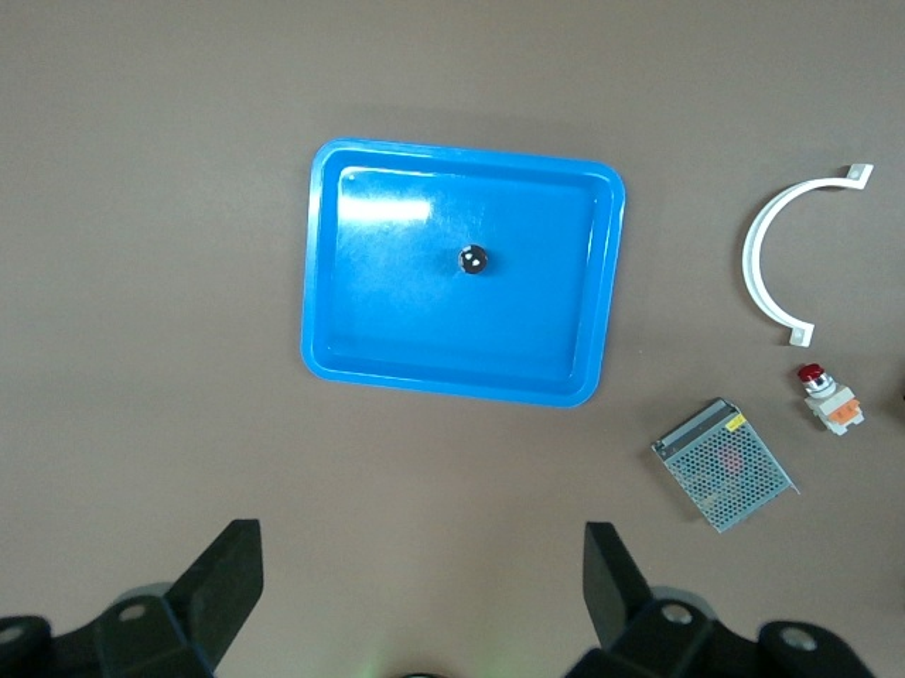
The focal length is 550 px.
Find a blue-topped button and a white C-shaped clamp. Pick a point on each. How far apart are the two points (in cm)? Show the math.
Blue-topped button: at (460, 267), depth ≈ 61.9 cm
White C-shaped clamp: at (859, 173), depth ≈ 56.1 cm
Gap across the image ≈ 42.1 cm
Depth gap = 61.9 - 56.1 = 5.8 cm
Total distance = √(gap across the image² + depth gap²) = √(42.1² + 5.8²) = 42.5 cm
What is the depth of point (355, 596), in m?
0.693
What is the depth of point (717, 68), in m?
0.572
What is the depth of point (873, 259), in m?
0.597
